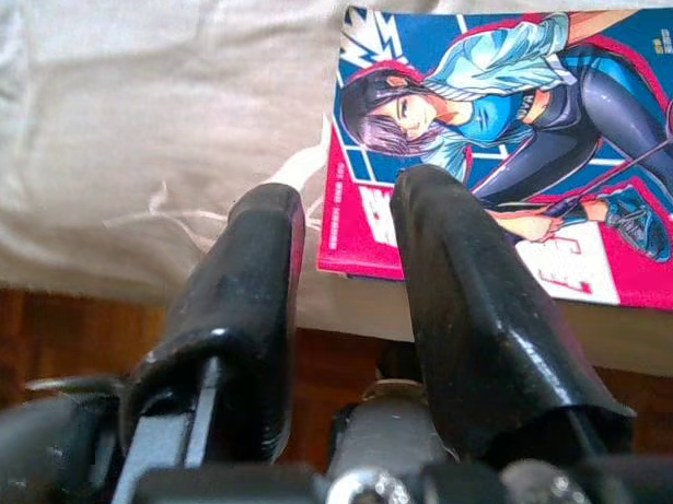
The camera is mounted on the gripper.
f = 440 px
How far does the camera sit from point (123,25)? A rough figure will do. approx. 26 centimetres
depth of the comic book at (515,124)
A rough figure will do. approx. 22 centimetres
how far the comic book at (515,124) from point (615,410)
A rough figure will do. approx. 19 centimetres
